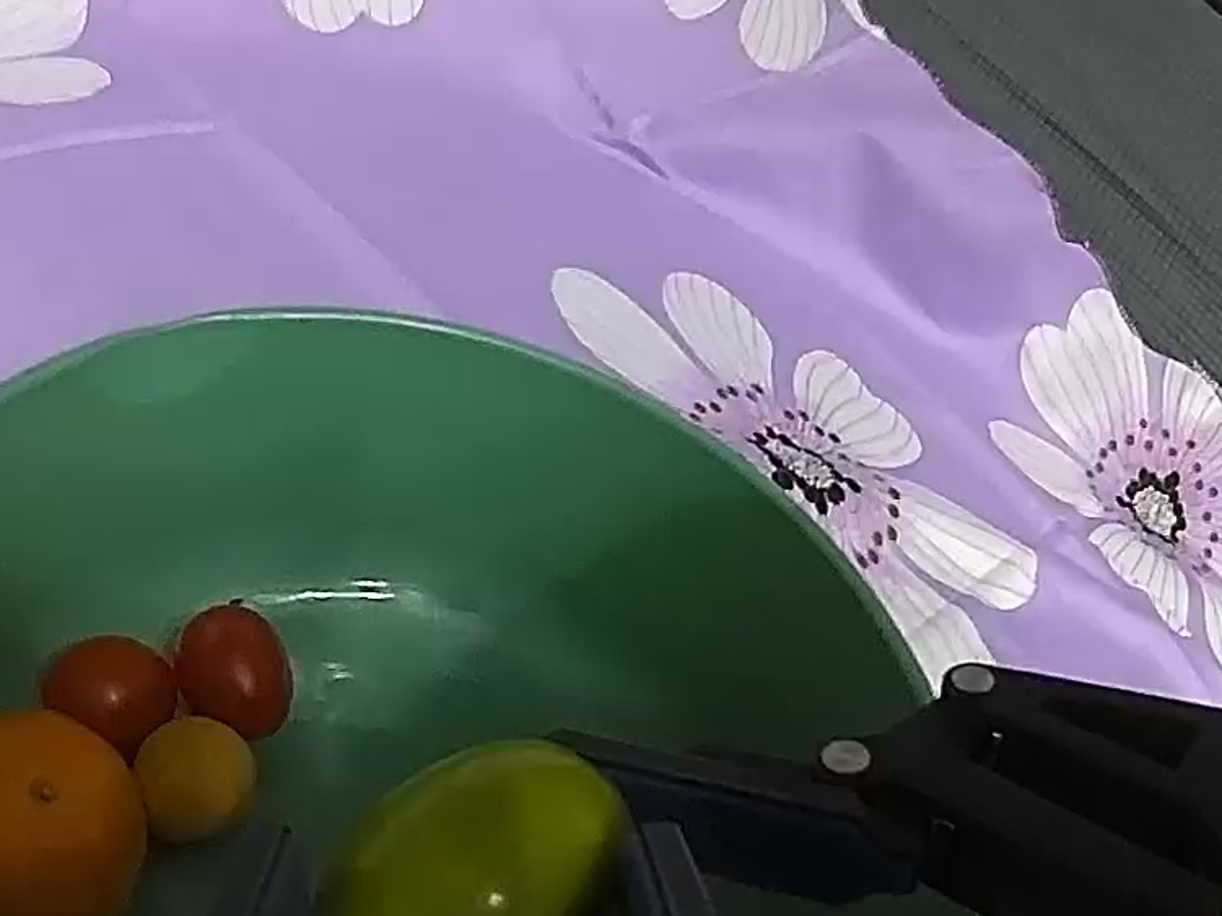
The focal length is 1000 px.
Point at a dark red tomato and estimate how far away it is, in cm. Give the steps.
Position in the image: (231, 666)
Endpoints: (177, 637), (292, 695)
Span in pixels = √((292 − 177)² + (695 − 637)²) = 129 px
Real span ≈ 2.8 cm
Depth = focal length × real span ÷ span in pixels = 1000 × 2.8 ÷ 129 = 21.7 cm
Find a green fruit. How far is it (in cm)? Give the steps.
Position in the image: (467, 887)
Endpoints: (349, 839), (598, 905)
Span in pixels = √((598 − 349)² + (905 − 839)²) = 258 px
Real span ≈ 3.1 cm
Depth = focal length × real span ÷ span in pixels = 1000 × 3.1 ÷ 258 = 12.0 cm
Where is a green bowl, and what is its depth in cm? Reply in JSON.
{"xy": [475, 542], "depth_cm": 23.9}
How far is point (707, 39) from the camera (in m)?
0.547
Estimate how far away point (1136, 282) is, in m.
0.481
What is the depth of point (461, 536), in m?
0.238
